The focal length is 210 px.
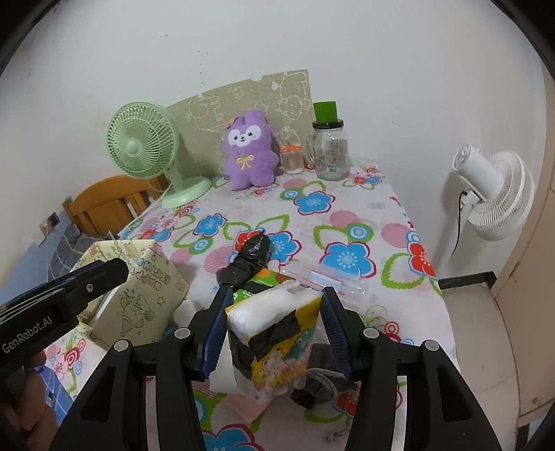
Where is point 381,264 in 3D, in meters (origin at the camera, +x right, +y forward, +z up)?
(0.146, 0.270, -0.037)

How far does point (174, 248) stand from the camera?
0.398m

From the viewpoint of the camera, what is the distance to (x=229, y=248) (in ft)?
1.198

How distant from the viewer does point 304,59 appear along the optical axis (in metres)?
0.419

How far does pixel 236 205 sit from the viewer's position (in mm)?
485

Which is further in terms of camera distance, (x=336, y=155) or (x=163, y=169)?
(x=163, y=169)

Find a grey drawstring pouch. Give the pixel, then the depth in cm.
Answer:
(322, 381), 14.2 cm

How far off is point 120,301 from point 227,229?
0.256 meters

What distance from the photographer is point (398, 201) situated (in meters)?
0.381

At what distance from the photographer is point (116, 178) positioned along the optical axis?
70.2 cm

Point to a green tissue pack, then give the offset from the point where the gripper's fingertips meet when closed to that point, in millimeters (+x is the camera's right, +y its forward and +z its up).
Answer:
(263, 281), offset (-15, 126, -16)

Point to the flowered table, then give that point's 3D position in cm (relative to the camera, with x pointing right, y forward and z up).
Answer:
(347, 222), at (12.4, 35.6, 2.7)

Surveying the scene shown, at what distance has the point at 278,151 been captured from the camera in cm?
57.6

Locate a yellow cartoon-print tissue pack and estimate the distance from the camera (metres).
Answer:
(277, 333), 0.099 metres

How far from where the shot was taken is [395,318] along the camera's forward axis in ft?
0.668

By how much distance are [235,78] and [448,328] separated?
708mm

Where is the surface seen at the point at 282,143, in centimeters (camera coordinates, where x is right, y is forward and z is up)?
(2.2, 59.1, 27.9)

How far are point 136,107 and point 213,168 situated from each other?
13.85 inches

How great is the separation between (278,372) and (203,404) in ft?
0.424

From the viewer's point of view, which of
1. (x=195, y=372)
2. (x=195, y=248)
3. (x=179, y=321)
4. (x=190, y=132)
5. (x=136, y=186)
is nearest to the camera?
(x=195, y=372)
